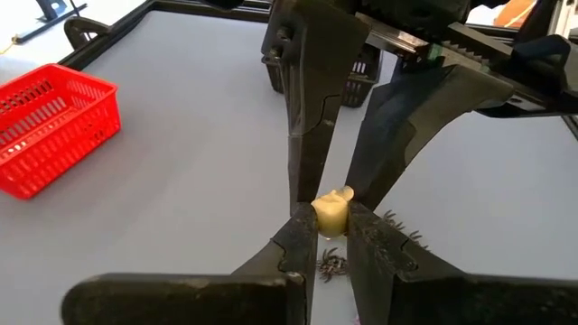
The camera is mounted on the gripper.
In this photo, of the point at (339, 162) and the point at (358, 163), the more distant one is the point at (339, 162).
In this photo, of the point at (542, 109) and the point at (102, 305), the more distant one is the point at (542, 109).
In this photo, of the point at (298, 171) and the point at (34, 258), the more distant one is the point at (34, 258).
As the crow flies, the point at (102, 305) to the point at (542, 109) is 170 mm.
